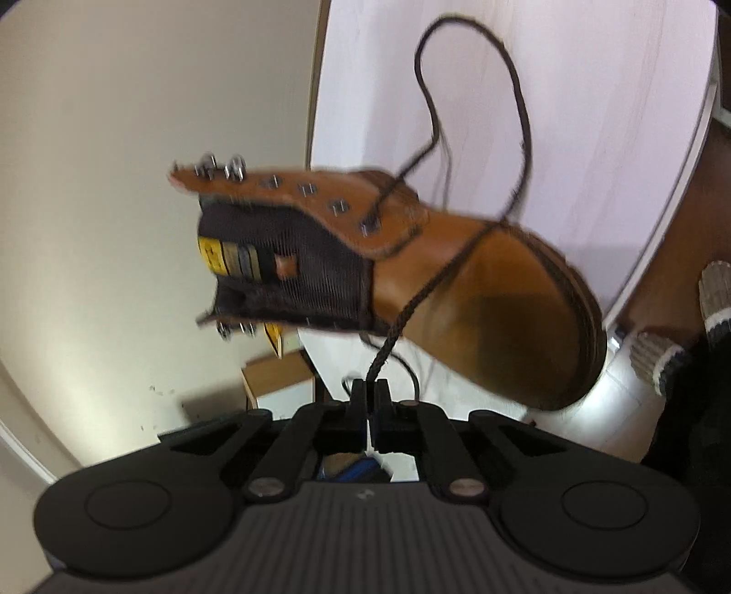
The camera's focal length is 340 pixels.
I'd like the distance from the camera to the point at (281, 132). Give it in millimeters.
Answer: Close to 1539 millimeters.
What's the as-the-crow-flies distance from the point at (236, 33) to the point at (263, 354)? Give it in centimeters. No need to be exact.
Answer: My estimate is 210 centimeters.
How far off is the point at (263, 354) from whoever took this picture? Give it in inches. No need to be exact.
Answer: The camera is 96 inches from the point at (263, 354).
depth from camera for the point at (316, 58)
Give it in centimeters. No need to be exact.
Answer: That's 137 centimeters.
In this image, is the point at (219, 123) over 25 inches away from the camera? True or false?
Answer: True
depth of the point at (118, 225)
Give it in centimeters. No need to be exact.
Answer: I'd estimate 132 centimeters.
